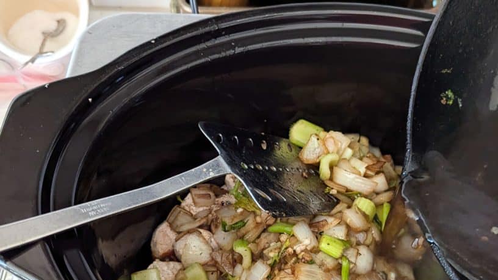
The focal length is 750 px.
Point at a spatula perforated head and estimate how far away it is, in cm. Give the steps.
Position in the image: (270, 171)
Edge pixels: (201, 122), (329, 210)
Apparent span = √((329 - 201)² + (210 - 122)²) = 155 px
Actual span ≈ 9.0 cm
Distance = focal length · actual span / apparent span = 750 · 9.0 / 155 = 43.5 cm
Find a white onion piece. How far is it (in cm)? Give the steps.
Position in the image: (353, 180)
Edge pixels: (332, 172), (374, 189)
Apparent span = √((374 - 332)² + (189 - 172)²) = 45 px
Actual span ≈ 2.8 cm
Distance = focal length · actual span / apparent span = 750 · 2.8 / 45 = 46.7 cm
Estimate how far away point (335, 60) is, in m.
0.440
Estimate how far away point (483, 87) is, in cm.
40.6
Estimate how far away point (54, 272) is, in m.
0.337
